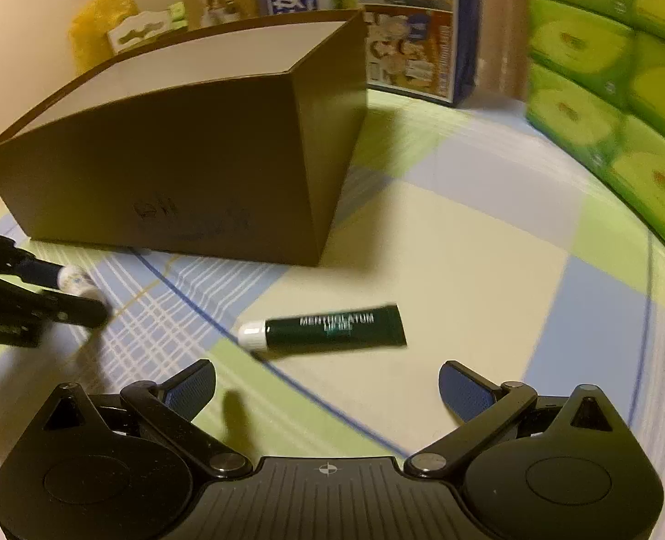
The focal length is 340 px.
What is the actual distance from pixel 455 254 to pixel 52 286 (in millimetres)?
282

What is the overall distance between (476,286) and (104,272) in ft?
0.861

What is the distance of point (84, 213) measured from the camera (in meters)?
0.210

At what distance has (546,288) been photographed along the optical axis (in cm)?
18.1

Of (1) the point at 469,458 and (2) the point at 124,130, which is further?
(2) the point at 124,130

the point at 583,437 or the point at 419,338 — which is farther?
the point at 419,338

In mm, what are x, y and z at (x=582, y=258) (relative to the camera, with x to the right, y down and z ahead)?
(175, -9, 193)

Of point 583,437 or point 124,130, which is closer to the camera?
point 583,437

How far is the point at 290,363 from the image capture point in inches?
6.53

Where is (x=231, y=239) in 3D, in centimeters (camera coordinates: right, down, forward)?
(-6.1, -1.9, 20.0)

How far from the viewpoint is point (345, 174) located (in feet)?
0.856

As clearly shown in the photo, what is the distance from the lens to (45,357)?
6.77 inches

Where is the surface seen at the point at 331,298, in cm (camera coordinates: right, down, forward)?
(-0.1, 1.6, 19.0)

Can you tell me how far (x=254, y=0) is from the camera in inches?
14.77

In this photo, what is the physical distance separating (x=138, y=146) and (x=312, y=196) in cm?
10.0

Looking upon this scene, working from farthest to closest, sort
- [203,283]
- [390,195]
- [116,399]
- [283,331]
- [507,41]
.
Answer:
[507,41]
[390,195]
[203,283]
[283,331]
[116,399]

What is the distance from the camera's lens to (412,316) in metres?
0.178

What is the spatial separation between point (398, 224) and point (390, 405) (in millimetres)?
123

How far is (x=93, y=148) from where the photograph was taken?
0.522ft

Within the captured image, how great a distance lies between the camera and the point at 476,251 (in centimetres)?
20.5

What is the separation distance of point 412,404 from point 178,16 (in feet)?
5.205

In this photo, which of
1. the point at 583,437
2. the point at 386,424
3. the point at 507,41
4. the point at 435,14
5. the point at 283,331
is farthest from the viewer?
the point at 507,41

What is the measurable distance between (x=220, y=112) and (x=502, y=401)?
152 millimetres
